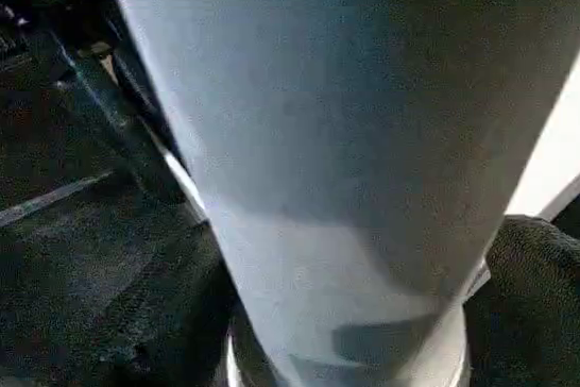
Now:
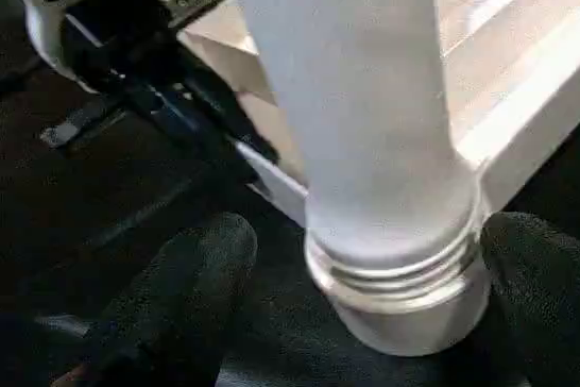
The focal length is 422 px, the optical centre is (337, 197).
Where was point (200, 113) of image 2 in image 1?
[130, 113]
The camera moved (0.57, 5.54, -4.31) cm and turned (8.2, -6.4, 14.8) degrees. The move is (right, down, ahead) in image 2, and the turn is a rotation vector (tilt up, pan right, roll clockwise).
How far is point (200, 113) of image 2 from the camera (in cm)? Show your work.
Same point in image 1: (130, 113)
Lens distortion: small
Corrected for the turn = (130, 113) rotated by (-8.2, 6.4, -14.8) degrees = (181, 223)
Disparity in y = 223 - 113 = 110 px
Pixels from centre = 223 - 197 = 26 px
Depth = (focal length * move down - pixels from centre * move ahead) / disparity = (422 * 5.54 - 26 * (-4.31)) / 110 = (2337.88 - (-112.06)) / 110 = 2449.94 / 110 = 22.3 cm
